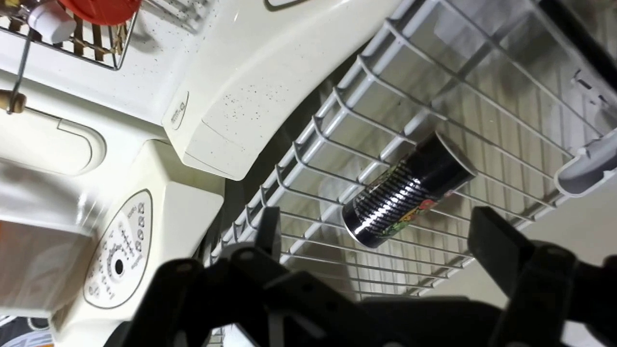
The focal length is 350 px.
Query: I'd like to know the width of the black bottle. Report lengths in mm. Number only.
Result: 37
